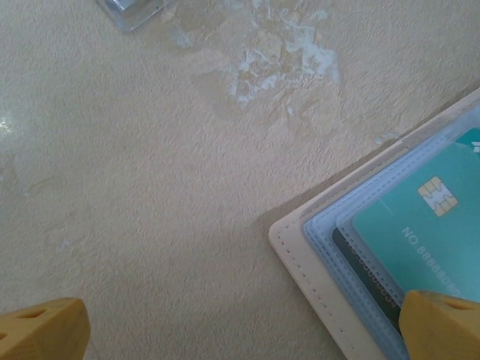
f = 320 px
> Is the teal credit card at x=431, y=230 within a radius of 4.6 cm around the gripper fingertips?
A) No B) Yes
A
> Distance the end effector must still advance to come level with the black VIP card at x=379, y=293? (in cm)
0.8 cm.
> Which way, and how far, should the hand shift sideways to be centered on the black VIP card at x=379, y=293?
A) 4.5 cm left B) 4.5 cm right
B
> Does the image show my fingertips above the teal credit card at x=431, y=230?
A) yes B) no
B
